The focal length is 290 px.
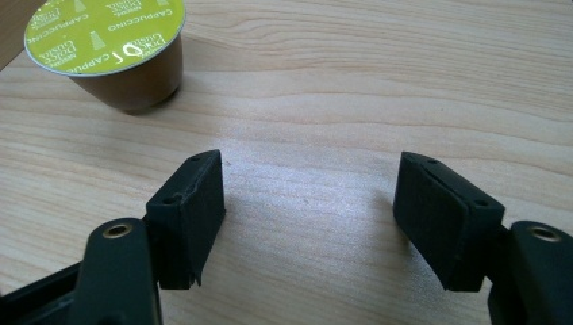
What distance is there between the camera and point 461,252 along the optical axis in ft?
0.214

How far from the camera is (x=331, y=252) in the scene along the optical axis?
0.327ft

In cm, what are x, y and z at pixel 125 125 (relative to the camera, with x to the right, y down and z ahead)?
(-6.8, -1.6, 12.4)

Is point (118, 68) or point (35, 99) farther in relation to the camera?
point (35, 99)

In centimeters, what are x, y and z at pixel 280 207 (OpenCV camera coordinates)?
(-0.2, 1.7, 10.7)

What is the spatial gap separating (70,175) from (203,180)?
7.4 cm

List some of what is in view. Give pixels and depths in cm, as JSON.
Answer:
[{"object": "green-lidded brown coffee capsule", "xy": [111, 50], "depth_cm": 9.4}]

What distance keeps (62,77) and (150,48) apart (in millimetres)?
75

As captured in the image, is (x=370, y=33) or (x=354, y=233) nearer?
(x=354, y=233)

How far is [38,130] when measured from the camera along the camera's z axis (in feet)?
0.402

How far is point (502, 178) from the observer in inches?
4.48

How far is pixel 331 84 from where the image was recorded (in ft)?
0.447

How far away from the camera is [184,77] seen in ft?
0.451

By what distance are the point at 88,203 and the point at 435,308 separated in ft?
0.407

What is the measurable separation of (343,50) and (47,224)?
14.4cm

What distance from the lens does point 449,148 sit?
120 millimetres

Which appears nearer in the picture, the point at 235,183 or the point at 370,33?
the point at 235,183

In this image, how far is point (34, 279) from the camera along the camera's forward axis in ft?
0.306
